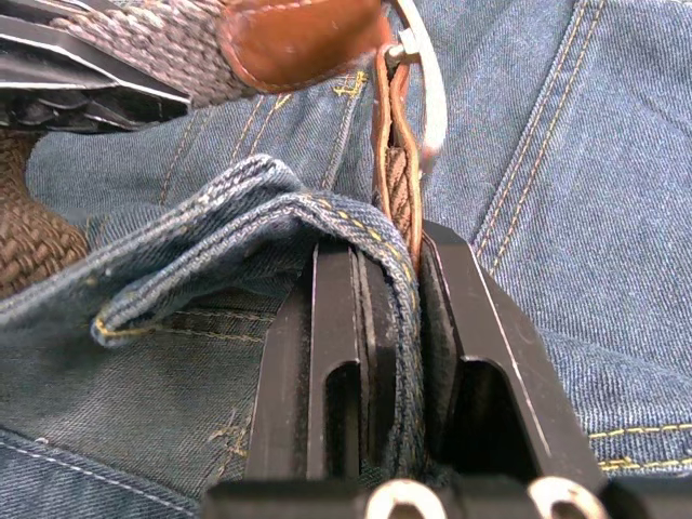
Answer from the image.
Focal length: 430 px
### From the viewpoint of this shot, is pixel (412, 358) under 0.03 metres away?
no

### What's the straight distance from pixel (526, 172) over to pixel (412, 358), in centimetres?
I'd say 9.5 centimetres.

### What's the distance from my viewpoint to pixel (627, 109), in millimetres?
About 149 millimetres.

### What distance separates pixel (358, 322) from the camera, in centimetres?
Estimated at 6.2 centimetres.

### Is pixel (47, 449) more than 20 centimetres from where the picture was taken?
no

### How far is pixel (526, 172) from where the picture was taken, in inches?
Maybe 5.3 inches.

